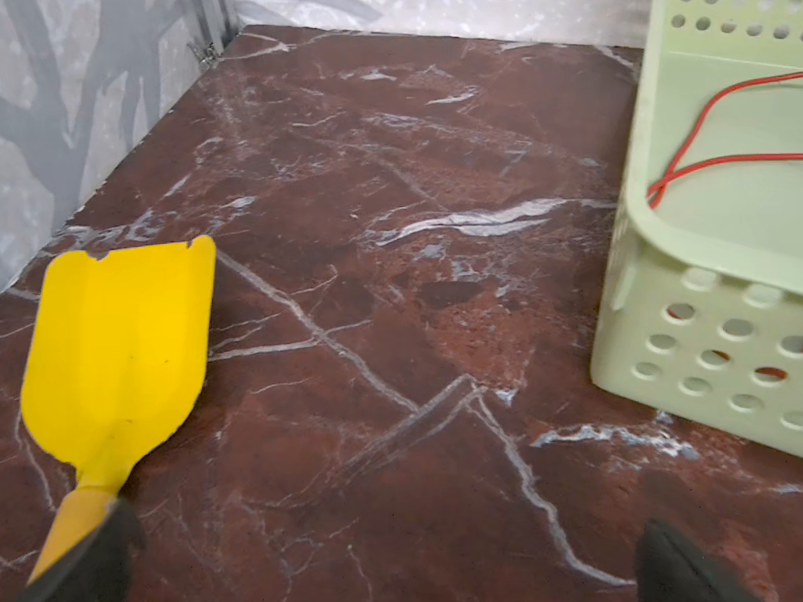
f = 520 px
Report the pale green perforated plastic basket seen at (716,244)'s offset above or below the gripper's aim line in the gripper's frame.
0.033 meters up
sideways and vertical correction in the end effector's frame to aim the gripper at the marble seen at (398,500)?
0.007 meters to the right, then 0.059 meters down
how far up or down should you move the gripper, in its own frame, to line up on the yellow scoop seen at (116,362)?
0.038 meters down
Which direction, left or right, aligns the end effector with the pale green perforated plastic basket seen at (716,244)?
Right
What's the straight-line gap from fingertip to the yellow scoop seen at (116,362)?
Approximately 0.150 meters
